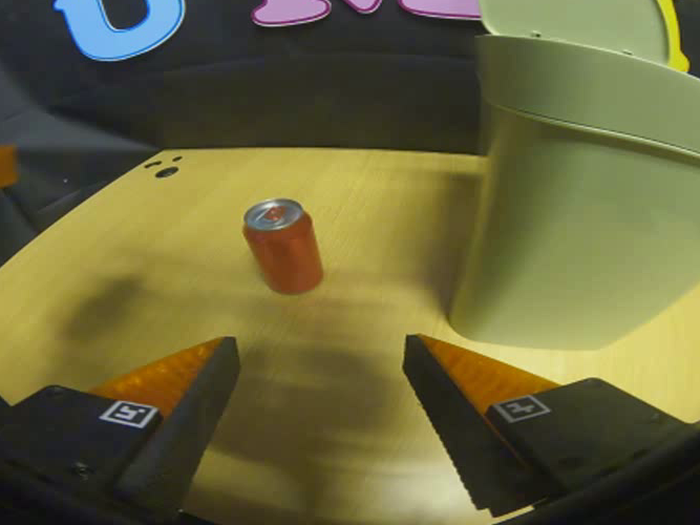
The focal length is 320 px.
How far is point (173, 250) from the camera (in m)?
0.405
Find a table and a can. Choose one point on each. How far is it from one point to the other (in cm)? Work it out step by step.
Table: at (147, 277), depth ≈ 36.7 cm
Can: at (283, 246), depth ≈ 27.5 cm
Difference in the image plane ≈ 19.7 cm
Depth difference = 36.7 - 27.5 = 9.2 cm
Total distance = sqrt(difference in the image plane^2 + depth difference^2) = sqrt(19.7^2 + 9.2^2) = 21.7 cm
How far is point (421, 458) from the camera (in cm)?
16.9
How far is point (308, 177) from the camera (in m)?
0.531
